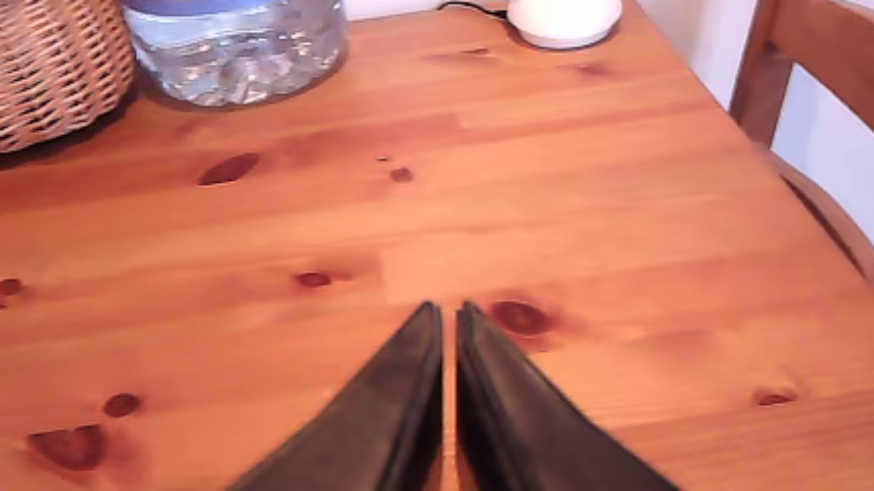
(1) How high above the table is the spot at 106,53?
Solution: It's 51 mm up.
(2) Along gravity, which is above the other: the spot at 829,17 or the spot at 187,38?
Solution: The spot at 187,38 is higher.
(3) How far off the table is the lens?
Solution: The camera is at 278 mm.
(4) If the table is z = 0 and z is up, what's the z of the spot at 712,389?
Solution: Its height is 0 mm.
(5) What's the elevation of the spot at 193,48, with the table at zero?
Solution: Its height is 48 mm.
